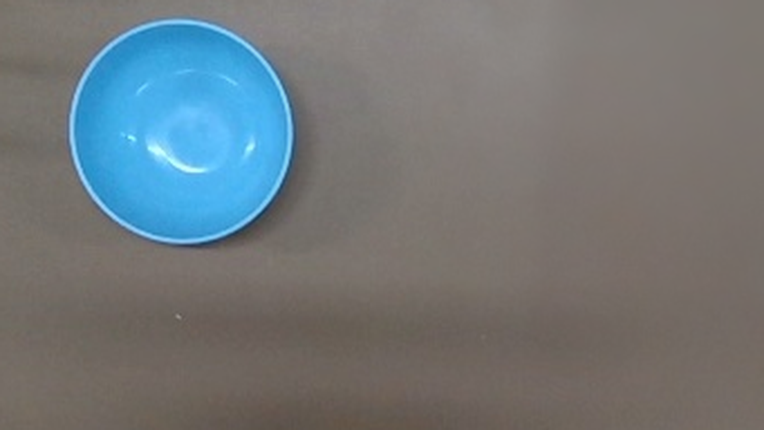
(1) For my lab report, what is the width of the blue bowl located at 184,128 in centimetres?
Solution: 13.8 cm.
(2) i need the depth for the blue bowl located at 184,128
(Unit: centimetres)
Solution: 56.0 cm.
